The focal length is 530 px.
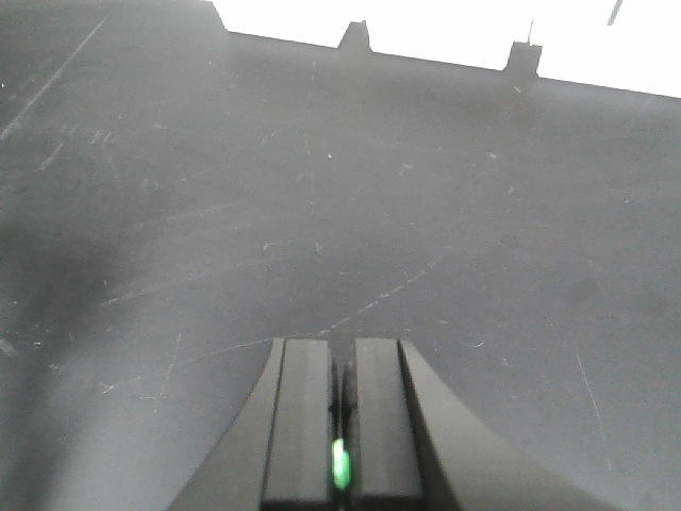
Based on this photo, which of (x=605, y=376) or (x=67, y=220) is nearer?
(x=605, y=376)

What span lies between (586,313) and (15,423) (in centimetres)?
38.8

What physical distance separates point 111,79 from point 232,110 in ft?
0.467

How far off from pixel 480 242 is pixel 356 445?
32.3 cm

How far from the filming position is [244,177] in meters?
0.448

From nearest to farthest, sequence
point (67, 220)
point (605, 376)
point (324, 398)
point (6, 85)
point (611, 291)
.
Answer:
point (324, 398) < point (605, 376) < point (611, 291) < point (67, 220) < point (6, 85)

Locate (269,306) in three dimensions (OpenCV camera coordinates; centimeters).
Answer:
(-5.1, 4.9, 37.9)

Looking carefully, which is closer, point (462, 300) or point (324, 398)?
point (324, 398)

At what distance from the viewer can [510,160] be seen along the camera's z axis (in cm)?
43.0

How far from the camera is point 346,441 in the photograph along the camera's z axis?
9.2 centimetres

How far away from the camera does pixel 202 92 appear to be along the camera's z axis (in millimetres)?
511

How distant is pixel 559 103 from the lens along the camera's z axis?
1.500 feet

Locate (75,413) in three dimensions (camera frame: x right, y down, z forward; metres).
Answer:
(-0.176, 0.117, 0.352)

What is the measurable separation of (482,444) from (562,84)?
0.460 m

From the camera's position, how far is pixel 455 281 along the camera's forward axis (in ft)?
1.231

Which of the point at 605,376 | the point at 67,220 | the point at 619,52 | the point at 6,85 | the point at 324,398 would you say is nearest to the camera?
the point at 324,398

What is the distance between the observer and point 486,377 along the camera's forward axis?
0.337m

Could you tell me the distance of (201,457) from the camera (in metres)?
0.328

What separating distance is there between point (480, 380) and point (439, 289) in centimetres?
6.9

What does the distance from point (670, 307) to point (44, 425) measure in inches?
16.58

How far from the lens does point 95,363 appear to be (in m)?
0.369

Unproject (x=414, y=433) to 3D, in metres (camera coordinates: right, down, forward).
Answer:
(0.012, 0.033, 0.088)

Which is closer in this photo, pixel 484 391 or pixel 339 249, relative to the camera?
pixel 484 391
